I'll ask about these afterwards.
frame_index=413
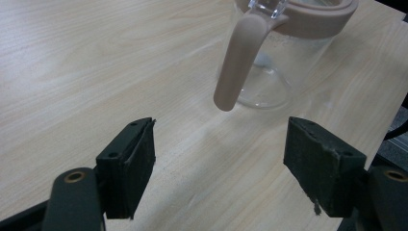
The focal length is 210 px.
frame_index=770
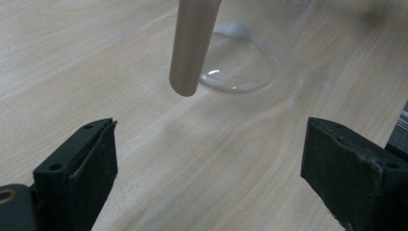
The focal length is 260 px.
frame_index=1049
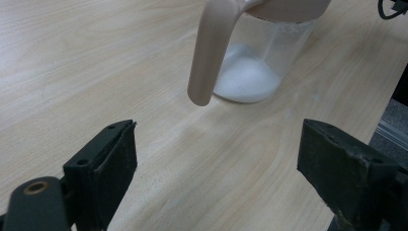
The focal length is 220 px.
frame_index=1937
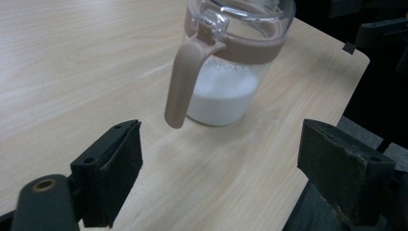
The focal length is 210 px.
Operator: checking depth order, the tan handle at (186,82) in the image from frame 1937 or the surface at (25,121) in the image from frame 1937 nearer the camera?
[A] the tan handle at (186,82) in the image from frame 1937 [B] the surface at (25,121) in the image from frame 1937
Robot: [A] the tan handle at (186,82) in the image from frame 1937
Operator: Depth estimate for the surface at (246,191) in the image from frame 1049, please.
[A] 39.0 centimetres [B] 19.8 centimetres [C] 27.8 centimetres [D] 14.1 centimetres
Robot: [D] 14.1 centimetres
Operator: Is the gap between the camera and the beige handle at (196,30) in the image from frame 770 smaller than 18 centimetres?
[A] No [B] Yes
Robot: [B] Yes
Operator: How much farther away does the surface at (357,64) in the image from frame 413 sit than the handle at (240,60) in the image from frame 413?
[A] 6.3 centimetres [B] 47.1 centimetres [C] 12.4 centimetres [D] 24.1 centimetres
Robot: [C] 12.4 centimetres
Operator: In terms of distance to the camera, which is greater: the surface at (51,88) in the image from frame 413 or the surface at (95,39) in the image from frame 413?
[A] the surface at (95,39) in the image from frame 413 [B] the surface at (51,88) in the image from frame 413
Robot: [A] the surface at (95,39) in the image from frame 413
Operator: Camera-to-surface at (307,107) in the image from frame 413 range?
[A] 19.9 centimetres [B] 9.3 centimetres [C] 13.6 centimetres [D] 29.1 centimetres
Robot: [A] 19.9 centimetres
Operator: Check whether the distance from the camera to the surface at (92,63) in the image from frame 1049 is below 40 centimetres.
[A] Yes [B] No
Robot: [A] Yes
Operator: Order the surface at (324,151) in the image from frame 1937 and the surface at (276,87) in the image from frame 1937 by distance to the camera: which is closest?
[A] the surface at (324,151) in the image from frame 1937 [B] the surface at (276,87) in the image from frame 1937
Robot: [A] the surface at (324,151) in the image from frame 1937
